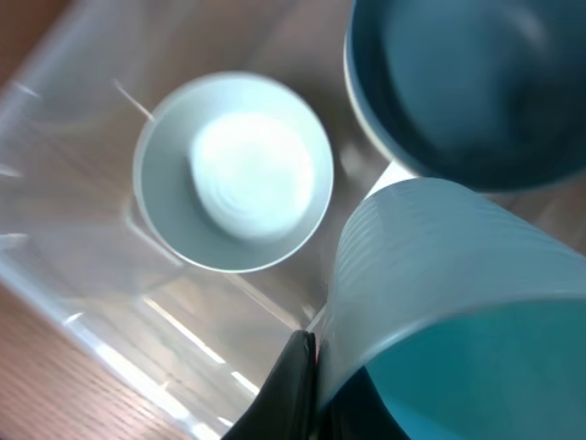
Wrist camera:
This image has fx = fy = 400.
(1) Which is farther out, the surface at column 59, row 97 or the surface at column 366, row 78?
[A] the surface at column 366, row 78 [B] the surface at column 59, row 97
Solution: B
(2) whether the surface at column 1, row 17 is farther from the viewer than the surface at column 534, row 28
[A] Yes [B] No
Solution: A
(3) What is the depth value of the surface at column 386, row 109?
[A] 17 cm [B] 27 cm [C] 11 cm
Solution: B
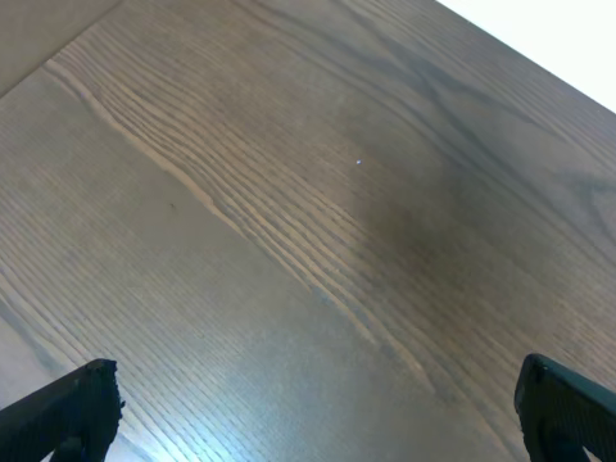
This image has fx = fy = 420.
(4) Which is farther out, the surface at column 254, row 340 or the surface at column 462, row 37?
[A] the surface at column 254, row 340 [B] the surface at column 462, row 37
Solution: B
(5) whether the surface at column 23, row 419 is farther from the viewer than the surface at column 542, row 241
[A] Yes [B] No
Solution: B
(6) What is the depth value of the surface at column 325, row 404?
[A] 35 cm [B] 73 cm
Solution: A
